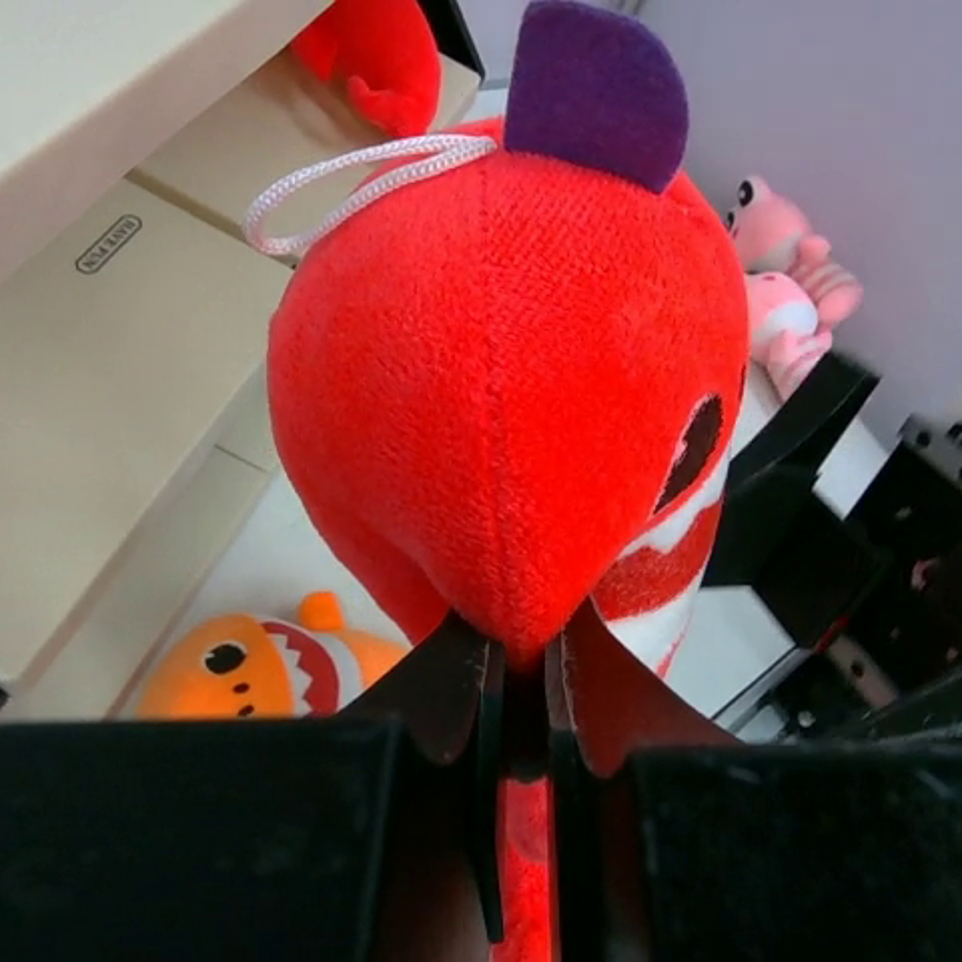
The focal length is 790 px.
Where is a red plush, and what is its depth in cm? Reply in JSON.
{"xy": [508, 345], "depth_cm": 10.7}
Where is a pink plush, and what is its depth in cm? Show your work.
Pixel: (776, 239)
Opposite edges: (738, 204), (848, 315)
Size in the image = √((848 - 738)² + (315 - 204)²) = 156 px
Actual size ≈ 18.0 cm
Distance from the camera = focal length · actual size / size in the image = 790 · 18.0 / 156 = 91.2 cm
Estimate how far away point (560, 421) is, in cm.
10.8
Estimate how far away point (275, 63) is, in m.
0.440
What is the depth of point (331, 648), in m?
0.471
